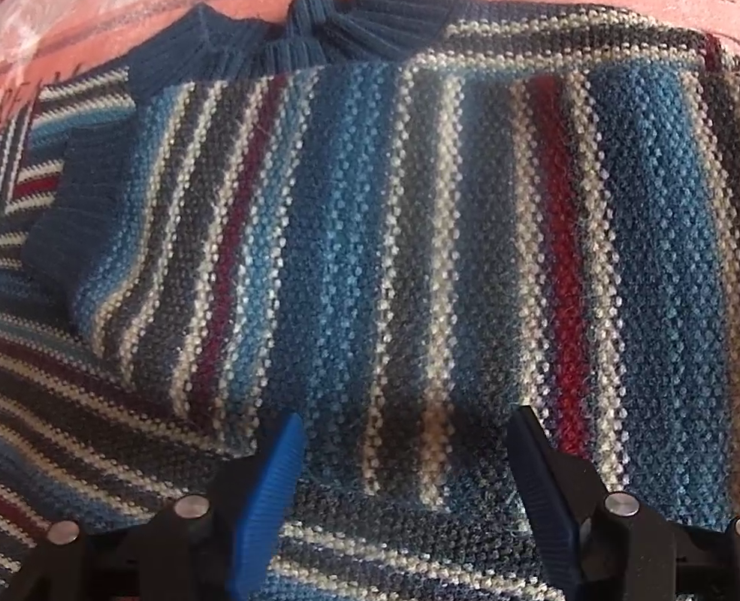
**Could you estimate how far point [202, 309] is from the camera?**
163 mm.

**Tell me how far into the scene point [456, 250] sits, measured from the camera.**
144 mm.

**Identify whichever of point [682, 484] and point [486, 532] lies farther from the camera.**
Point [486, 532].

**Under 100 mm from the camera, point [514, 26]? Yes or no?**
No.

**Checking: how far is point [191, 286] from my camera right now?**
166 mm.

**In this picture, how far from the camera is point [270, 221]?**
157 mm.

